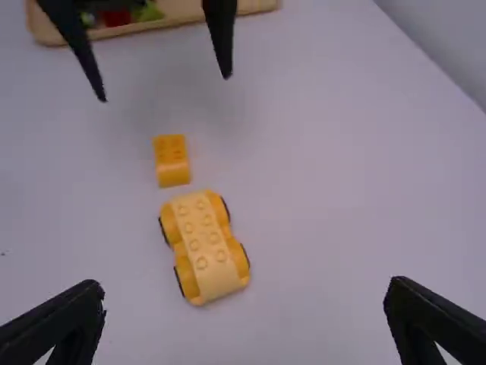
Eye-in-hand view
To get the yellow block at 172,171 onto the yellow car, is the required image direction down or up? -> down
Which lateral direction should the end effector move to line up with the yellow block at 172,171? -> left
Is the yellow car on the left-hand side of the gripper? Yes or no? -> Yes.
